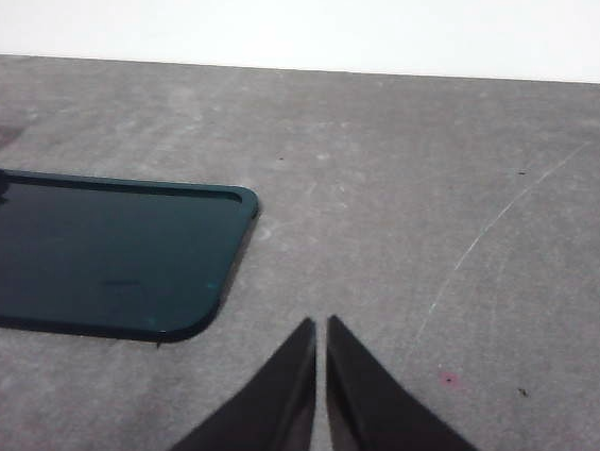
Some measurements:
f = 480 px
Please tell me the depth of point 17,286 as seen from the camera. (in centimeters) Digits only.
30.7
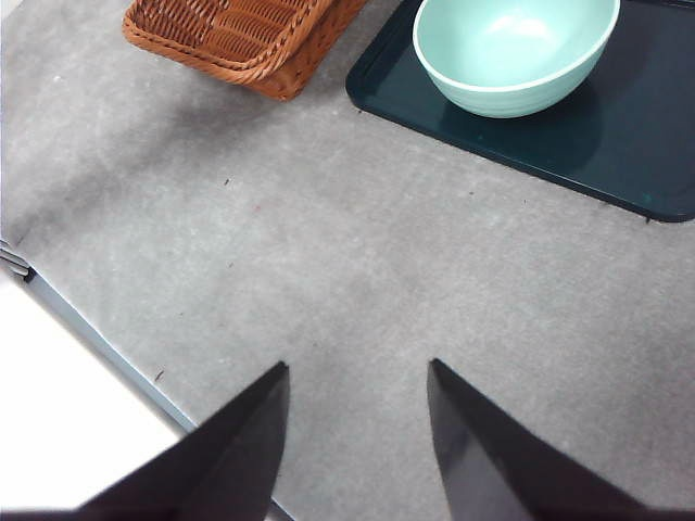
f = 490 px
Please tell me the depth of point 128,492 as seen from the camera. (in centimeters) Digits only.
7.0
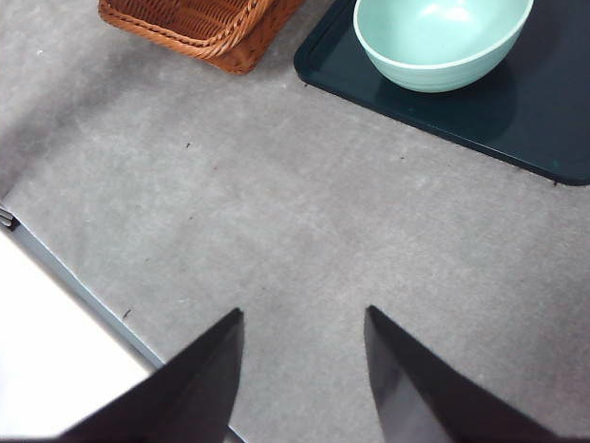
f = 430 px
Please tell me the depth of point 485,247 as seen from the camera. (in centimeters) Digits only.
28.0
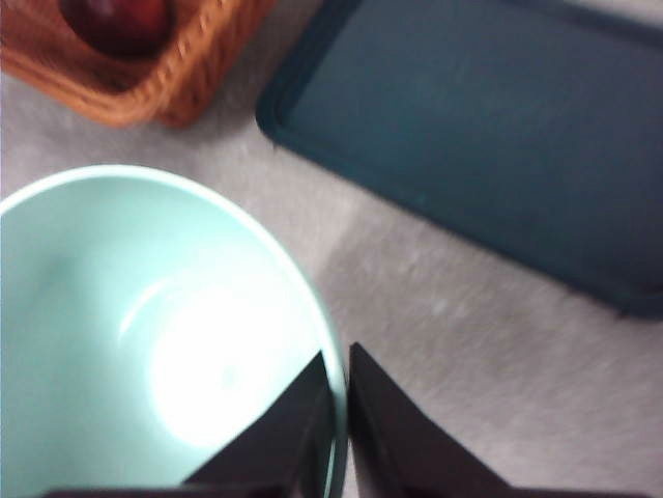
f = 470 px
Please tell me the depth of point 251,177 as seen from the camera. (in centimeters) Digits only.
29.9
